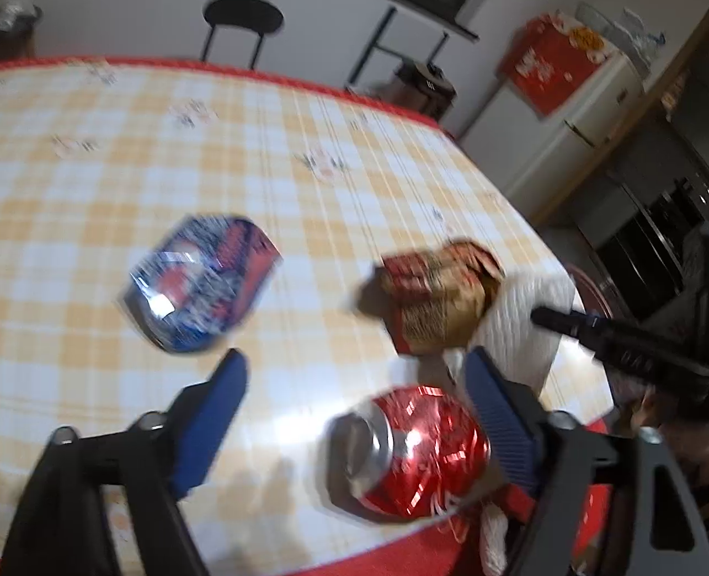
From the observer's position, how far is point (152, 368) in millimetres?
196

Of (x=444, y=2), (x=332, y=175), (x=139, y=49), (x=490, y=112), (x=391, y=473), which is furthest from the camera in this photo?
(x=490, y=112)

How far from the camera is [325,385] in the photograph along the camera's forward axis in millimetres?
249

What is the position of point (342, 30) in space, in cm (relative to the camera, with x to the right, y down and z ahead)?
(-5.1, -105.5, 110.8)

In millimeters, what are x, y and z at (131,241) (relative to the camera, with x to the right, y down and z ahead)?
(-183, -35, 234)

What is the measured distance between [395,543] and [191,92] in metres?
0.548

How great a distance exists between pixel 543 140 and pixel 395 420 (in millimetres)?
1675

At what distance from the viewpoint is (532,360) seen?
227 millimetres

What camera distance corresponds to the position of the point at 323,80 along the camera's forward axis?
1.320 m

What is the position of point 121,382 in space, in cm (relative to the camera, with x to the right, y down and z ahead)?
(-15.4, 6.5, 18.0)

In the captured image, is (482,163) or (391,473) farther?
(482,163)

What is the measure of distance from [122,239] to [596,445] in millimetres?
313

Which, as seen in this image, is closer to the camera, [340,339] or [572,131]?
[340,339]

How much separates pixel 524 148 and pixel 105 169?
1750 mm

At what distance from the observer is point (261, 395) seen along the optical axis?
223 mm

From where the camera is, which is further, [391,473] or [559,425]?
[391,473]

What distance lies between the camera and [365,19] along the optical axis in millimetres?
1085

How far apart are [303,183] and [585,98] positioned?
61.09 inches

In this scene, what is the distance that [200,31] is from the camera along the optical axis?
875 mm

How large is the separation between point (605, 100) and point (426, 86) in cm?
93.2

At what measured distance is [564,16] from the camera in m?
1.044

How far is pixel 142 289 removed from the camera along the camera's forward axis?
194 millimetres

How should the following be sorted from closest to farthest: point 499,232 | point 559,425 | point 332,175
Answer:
point 559,425, point 332,175, point 499,232
